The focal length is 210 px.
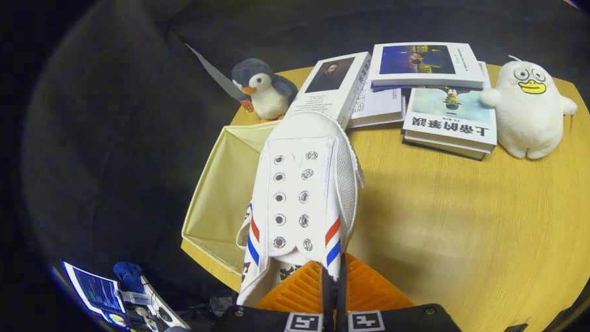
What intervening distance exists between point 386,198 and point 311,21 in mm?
678

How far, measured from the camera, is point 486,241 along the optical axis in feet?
0.745

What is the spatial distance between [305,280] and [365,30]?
2.432 feet

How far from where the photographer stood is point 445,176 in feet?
1.051

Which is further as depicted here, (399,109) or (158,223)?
(158,223)

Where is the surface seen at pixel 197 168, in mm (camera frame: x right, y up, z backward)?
(-532, -11, -1087)

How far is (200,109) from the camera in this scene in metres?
1.039

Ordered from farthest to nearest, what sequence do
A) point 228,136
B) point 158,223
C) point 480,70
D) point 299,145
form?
1. point 158,223
2. point 228,136
3. point 480,70
4. point 299,145

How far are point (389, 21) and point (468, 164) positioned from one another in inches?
20.66

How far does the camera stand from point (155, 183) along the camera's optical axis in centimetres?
89.3

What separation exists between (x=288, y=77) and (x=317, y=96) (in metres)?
0.352

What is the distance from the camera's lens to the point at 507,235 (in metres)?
0.206

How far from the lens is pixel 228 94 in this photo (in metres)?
1.168

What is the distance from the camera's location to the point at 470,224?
25.9 cm

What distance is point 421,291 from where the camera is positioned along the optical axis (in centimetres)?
25.4

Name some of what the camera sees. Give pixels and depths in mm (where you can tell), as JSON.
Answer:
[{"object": "open pale-yellow fabric storage box", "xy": [217, 195], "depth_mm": 443}, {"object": "round wooden table", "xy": [486, 222], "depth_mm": 242}, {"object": "grey penguin plush", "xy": [263, 90], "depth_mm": 514}, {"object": "white duck plush", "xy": [528, 109]}, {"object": "white canvas shoe", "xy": [303, 195], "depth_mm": 141}]

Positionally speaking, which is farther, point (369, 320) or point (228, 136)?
point (228, 136)

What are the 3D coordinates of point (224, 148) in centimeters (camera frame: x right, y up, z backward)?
(-15.7, 4.4, -45.8)
